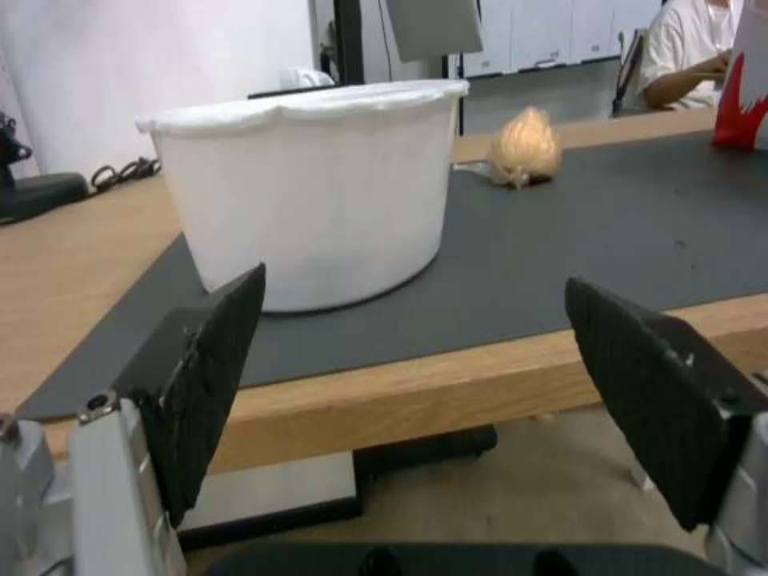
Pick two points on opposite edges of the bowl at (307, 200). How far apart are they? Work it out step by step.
Actual size ≈ 17.5 cm
Edge pixels: (180, 217), (448, 183)
Size in the image = sqrt((448 - 180)^2 + (217 - 183)^2) = 270 px
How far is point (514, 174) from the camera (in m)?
0.42
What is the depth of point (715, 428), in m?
0.07
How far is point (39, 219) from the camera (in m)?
0.52
